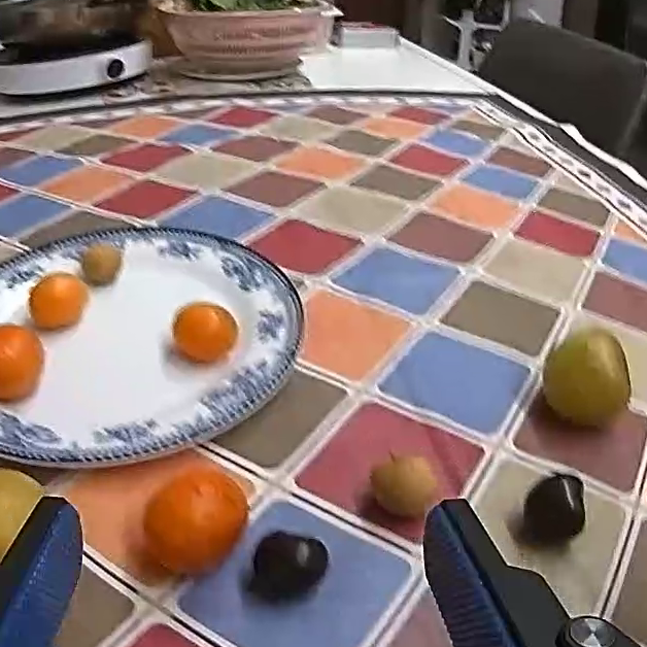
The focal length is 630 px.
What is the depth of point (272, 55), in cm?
81.3
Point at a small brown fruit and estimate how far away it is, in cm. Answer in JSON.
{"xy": [101, 263], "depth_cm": 39.2}
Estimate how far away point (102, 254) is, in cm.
39.3
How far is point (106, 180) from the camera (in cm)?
55.4
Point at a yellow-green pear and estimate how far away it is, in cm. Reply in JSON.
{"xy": [587, 376], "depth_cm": 27.3}
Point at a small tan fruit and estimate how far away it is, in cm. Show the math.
Location: (405, 484)
Edges: (369, 488), (438, 488)
Apparent span = 438 - 369 = 69 px
Actual span: about 2.9 cm
Distance = focal length * actual span / apparent span = 630 * 2.9 / 69 = 26.5 cm
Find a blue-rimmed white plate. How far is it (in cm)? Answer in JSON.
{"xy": [261, 384], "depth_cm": 30.5}
